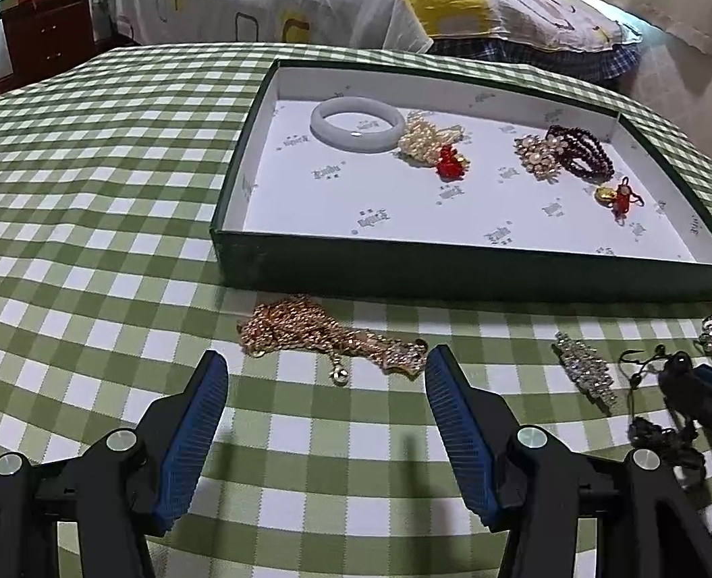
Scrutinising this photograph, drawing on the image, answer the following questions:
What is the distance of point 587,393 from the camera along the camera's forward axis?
0.540 feet

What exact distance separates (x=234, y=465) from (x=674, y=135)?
0.72 meters

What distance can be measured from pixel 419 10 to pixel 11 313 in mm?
602

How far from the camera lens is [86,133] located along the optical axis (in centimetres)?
26.3

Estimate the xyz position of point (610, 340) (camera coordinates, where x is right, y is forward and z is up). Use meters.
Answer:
(0.133, 0.186, -0.029)

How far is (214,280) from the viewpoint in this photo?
184 mm

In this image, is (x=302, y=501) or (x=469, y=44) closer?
(x=302, y=501)

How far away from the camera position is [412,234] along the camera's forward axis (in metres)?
0.22

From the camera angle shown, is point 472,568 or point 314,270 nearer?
point 472,568

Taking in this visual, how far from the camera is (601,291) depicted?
0.630 ft

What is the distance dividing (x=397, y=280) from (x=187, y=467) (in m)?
0.12

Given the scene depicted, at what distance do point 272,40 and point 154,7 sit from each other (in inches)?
30.18

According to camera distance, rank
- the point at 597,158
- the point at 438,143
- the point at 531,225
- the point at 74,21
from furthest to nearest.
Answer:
the point at 74,21 → the point at 597,158 → the point at 438,143 → the point at 531,225

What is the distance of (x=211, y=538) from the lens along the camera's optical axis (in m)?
0.11

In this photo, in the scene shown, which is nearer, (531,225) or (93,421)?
(93,421)

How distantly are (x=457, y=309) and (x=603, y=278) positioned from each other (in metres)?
0.08

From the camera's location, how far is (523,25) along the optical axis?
673 mm

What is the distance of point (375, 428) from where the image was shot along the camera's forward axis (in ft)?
0.49

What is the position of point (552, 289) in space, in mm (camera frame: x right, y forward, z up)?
(97, 189, -2)

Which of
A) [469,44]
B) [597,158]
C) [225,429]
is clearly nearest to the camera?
[225,429]

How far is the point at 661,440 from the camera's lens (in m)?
0.14

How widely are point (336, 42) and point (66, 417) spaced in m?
0.64

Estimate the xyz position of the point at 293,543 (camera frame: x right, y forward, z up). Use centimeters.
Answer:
(-1.9, 11.7, -8.5)
